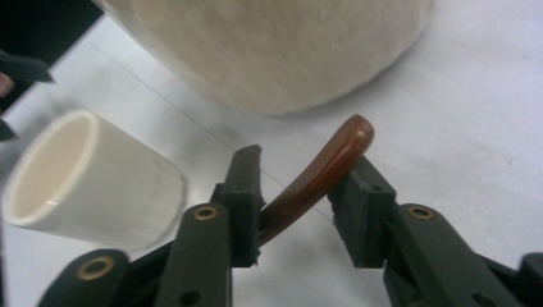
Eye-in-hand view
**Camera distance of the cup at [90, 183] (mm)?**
~125 millimeters

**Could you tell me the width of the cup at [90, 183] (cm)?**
~6.0 centimeters

